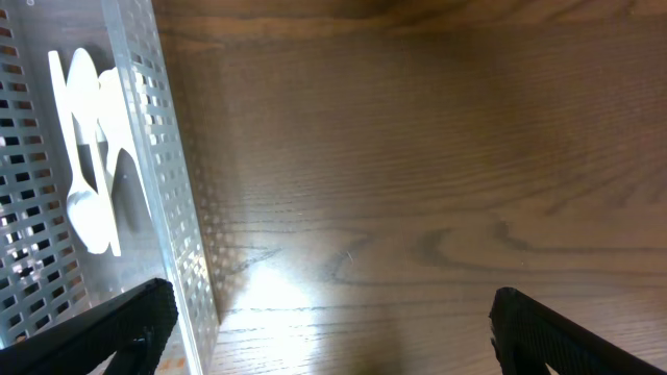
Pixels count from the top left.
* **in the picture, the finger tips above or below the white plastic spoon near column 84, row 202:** below
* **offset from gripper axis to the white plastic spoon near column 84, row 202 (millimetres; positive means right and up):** [-205, -57]
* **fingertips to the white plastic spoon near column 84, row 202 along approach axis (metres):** 0.174
